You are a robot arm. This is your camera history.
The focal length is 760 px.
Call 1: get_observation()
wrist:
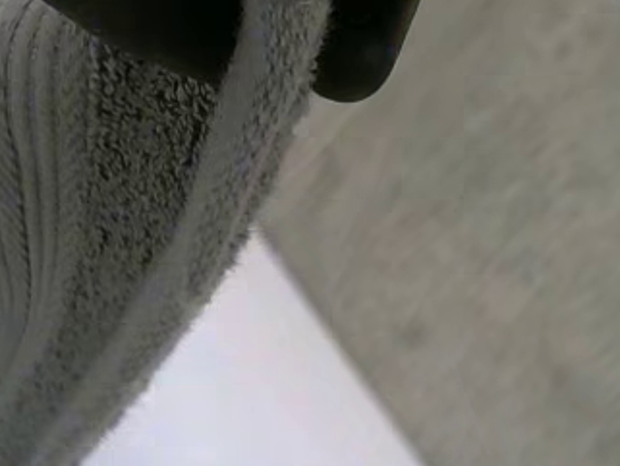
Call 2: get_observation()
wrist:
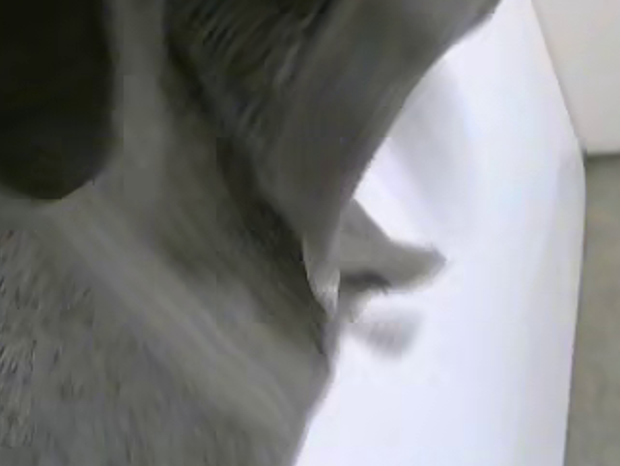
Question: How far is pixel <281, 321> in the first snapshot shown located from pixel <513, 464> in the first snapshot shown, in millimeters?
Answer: 244 mm

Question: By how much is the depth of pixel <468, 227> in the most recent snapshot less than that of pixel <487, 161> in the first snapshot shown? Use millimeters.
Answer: 199 mm

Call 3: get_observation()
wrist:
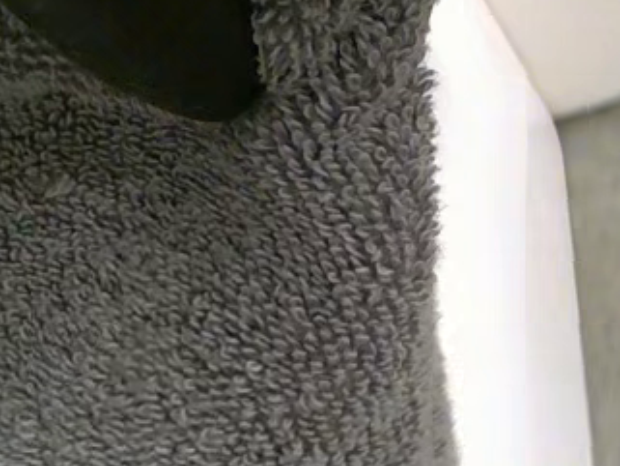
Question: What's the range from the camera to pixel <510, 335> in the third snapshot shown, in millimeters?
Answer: 606 mm

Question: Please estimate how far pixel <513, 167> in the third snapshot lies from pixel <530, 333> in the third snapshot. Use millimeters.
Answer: 166 mm

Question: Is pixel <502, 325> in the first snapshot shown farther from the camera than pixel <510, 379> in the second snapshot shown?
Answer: yes

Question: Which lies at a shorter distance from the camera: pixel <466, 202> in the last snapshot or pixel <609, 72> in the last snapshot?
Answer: pixel <466, 202> in the last snapshot

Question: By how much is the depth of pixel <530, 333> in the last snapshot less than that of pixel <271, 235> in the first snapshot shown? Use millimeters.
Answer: 166 mm

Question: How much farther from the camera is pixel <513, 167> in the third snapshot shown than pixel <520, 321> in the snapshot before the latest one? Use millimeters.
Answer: 121 mm

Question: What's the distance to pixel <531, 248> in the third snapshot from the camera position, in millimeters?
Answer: 724 mm

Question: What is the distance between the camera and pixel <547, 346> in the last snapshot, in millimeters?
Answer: 693 mm

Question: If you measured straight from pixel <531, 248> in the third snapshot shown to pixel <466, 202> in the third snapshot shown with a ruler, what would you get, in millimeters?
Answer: 167 mm

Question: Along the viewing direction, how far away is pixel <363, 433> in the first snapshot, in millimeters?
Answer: 698 mm

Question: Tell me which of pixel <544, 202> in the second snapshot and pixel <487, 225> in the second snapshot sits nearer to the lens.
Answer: pixel <487, 225> in the second snapshot

